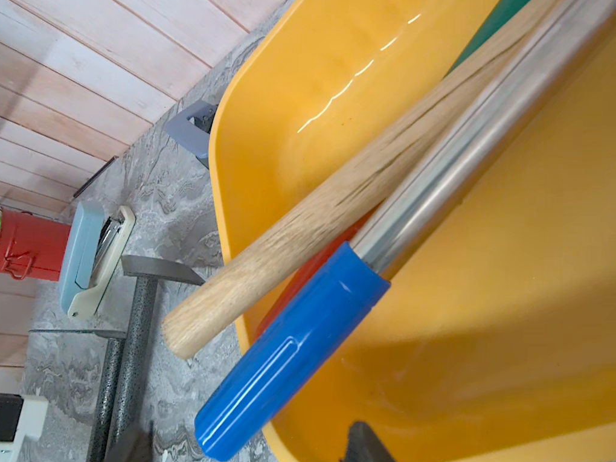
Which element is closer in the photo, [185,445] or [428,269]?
[428,269]

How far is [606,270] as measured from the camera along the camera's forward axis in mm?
189

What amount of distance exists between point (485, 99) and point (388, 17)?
146 millimetres

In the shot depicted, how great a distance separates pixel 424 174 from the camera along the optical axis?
0.16m

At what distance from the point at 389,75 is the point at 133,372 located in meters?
0.35

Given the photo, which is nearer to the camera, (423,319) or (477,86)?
(477,86)

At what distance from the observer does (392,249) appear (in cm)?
16.5

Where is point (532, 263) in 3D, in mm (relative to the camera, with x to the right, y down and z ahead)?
(103, 13, 207)

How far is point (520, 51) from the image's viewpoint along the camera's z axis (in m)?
0.16

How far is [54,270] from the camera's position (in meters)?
0.60

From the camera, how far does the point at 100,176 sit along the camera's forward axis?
2.062 ft

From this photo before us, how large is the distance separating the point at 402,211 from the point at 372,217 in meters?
0.01

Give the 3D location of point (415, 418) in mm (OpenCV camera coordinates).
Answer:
(52, 87, 216)

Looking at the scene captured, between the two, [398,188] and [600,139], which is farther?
[600,139]

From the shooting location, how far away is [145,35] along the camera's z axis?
0.44 metres

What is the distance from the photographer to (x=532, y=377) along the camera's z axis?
0.645 ft

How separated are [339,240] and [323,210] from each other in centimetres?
1.7

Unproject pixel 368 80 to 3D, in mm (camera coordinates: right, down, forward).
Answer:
(41, -102, 299)

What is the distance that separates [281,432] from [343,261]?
8.4cm

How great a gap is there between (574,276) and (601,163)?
1.89 inches

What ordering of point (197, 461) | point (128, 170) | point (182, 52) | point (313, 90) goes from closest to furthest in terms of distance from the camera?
point (313, 90) < point (197, 461) < point (182, 52) < point (128, 170)

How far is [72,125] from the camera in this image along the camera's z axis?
0.56 m

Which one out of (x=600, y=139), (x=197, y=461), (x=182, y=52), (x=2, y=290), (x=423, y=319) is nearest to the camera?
(x=600, y=139)
